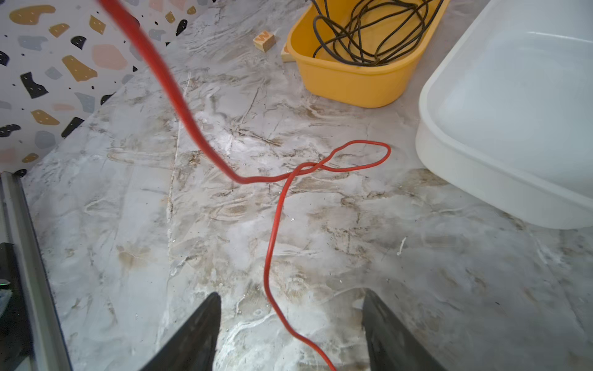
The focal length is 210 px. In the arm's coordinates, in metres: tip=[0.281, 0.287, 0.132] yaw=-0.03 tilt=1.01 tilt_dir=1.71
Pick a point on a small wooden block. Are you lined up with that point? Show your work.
Small wooden block: pixel (264, 41)
Going straight down, the gripper lands at: (322, 306)
Error right in the image ≈ -0.066 m
Error up in the image ≈ 0.387 m
Image right, in the arm's axes = (cos(yaw), sin(yaw)) = (cos(-0.03), sin(-0.03)) = (1.000, -0.030)
Image up, in the arm's axes = (-sin(yaw), cos(yaw)) = (0.030, 1.000)
Move = error right × image right + error up × image up = -0.066 × (1.000, -0.030) + 0.387 × (0.030, 1.000) = (-0.054, 0.389) m
Goal = tip + move = (0.281, 0.287) + (-0.054, 0.389) = (0.227, 0.676) m
Distance to move = √((-0.054)² + 0.389²) = 0.393 m
Lined up (within 0.02 m)? 0.393 ≥ 0.02, so no
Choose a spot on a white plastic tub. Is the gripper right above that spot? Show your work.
White plastic tub: pixel (505, 134)
Going straight down, the gripper lands at: (322, 306)
Error right in the image ≈ 0.200 m
Error up in the image ≈ 0.140 m
Image right, in the arm's axes = (cos(yaw), sin(yaw)) = (cos(-0.03), sin(-0.03)) = (1.000, -0.030)
Image up, in the arm's axes = (-sin(yaw), cos(yaw)) = (0.030, 1.000)
Move = error right × image right + error up × image up = 0.200 × (1.000, -0.030) + 0.140 × (0.030, 1.000) = (0.204, 0.134) m
Goal = tip + move = (0.281, 0.287) + (0.204, 0.134) = (0.485, 0.421) m
Distance to move = √(0.204² + 0.134²) = 0.244 m
Lined up (within 0.02 m)? 0.244 ≥ 0.02, so no
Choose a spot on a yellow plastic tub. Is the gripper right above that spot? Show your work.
Yellow plastic tub: pixel (363, 87)
Going straight down, the gripper lands at: (322, 306)
Error right in the image ≈ 0.070 m
Error up in the image ≈ 0.199 m
Image right, in the arm's axes = (cos(yaw), sin(yaw)) = (cos(-0.03), sin(-0.03)) = (1.000, -0.030)
Image up, in the arm's axes = (-sin(yaw), cos(yaw)) = (0.030, 1.000)
Move = error right × image right + error up × image up = 0.070 × (1.000, -0.030) + 0.199 × (0.030, 1.000) = (0.076, 0.197) m
Goal = tip + move = (0.281, 0.287) + (0.076, 0.197) = (0.357, 0.484) m
Distance to move = √(0.076² + 0.197²) = 0.211 m
Lined up (within 0.02 m)? 0.211 ≥ 0.02, so no
